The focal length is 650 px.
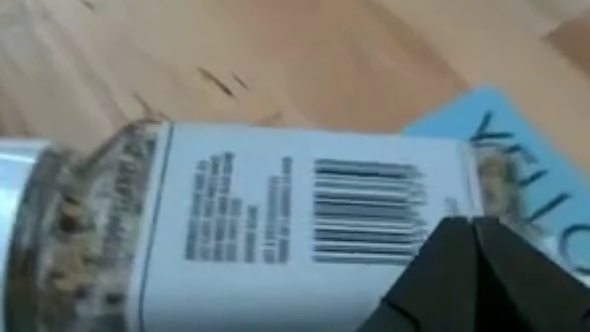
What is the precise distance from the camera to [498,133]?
189mm

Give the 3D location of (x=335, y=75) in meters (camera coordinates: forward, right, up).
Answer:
(0.212, 0.014, 0.029)

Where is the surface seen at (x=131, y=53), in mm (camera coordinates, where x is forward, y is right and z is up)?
(218, -50, 36)

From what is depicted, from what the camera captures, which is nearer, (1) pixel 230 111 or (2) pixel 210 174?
(2) pixel 210 174

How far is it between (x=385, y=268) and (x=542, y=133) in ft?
0.34

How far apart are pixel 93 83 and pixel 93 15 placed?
0.03 meters

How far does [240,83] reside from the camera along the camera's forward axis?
0.689 ft

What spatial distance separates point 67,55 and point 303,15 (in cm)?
7.5

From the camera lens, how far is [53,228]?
123mm

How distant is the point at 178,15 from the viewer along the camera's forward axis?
0.747ft

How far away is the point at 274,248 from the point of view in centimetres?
11.9

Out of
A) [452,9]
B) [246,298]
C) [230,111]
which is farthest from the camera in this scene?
[452,9]

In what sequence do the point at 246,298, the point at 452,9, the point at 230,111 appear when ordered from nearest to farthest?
the point at 246,298 → the point at 230,111 → the point at 452,9

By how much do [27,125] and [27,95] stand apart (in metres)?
0.01

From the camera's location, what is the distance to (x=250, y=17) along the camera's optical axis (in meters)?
0.23

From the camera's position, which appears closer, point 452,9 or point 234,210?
point 234,210

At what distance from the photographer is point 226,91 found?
209mm

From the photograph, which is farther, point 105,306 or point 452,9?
point 452,9

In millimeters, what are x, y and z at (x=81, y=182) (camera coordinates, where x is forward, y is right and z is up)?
(127, -38, -3)

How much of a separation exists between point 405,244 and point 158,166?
48 millimetres

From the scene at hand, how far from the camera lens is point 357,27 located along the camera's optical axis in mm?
224

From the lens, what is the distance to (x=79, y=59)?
0.22 m
